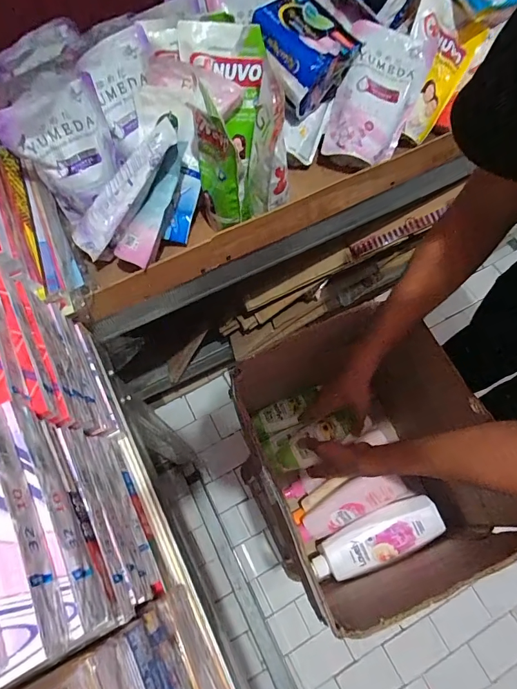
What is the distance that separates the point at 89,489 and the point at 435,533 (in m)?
0.572

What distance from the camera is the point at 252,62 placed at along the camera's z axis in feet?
1.842

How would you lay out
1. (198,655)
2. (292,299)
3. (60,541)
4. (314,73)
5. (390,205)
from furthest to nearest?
(292,299)
(390,205)
(314,73)
(198,655)
(60,541)

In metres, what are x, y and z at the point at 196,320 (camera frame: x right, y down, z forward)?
(-0.164, -0.062, 1.061)

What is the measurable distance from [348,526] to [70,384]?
52.4 centimetres

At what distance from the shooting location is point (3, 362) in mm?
316

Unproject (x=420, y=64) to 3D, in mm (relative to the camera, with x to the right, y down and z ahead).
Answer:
(255, -441, 632)

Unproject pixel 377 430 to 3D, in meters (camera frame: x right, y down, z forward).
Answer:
(0.237, 0.172, 0.803)

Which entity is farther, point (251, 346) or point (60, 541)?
point (251, 346)

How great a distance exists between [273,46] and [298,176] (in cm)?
18.4

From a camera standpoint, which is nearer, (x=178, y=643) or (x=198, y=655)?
(x=178, y=643)

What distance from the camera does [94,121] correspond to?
0.539 metres

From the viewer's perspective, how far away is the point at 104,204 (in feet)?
1.839

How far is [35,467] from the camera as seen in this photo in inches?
11.00

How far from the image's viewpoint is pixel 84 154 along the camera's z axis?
22.08 inches

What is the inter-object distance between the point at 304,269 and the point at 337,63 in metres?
0.374

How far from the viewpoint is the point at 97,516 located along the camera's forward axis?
0.338 meters

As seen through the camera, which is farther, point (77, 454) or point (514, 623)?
point (514, 623)

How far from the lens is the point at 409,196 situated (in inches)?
28.89

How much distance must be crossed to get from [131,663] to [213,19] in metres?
0.699

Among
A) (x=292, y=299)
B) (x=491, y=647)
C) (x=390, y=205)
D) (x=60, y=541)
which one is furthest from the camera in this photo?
(x=491, y=647)

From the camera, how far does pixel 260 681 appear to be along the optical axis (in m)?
1.032

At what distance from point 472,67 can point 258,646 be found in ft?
4.458
